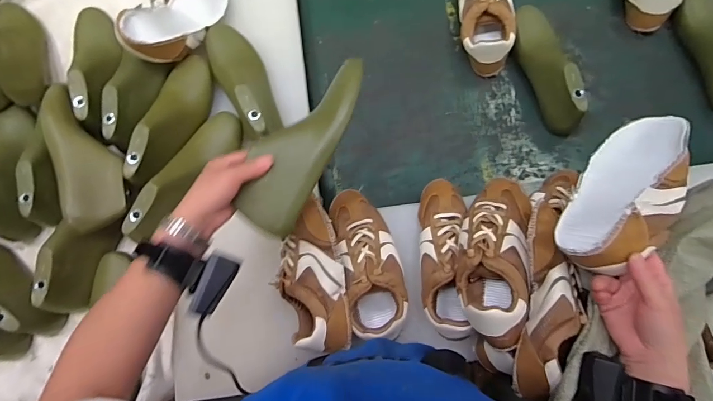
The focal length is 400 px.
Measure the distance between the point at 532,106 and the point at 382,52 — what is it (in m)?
0.29

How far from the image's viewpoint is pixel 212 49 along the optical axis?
66.6 centimetres

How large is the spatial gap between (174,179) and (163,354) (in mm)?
259

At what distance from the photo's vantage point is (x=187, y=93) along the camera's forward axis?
0.63 m

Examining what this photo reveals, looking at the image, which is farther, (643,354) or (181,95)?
(181,95)

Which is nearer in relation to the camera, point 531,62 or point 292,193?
point 292,193

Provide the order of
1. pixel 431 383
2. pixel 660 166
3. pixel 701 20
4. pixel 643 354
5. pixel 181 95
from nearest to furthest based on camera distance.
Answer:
pixel 431 383, pixel 643 354, pixel 660 166, pixel 181 95, pixel 701 20

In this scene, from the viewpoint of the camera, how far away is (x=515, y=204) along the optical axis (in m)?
0.54

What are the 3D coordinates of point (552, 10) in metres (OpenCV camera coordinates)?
(0.366, -0.355, 0.746)

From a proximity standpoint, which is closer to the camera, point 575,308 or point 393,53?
point 575,308

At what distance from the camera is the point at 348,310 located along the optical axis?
553 mm

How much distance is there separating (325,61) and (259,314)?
1.505 feet

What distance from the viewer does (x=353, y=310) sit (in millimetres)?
560

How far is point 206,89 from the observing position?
65.9cm

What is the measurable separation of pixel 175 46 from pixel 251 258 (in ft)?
1.18

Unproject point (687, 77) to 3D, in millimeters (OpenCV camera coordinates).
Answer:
(594, -222, 719)

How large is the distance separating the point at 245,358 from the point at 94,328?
0.31 meters

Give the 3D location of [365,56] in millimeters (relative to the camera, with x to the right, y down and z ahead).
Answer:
(16, -265, 729)

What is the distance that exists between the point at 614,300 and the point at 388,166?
0.38 meters

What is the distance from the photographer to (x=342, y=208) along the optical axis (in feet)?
2.00

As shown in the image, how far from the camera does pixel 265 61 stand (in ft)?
2.24

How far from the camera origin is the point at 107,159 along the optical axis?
57.8 cm

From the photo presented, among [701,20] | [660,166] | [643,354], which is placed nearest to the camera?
[643,354]
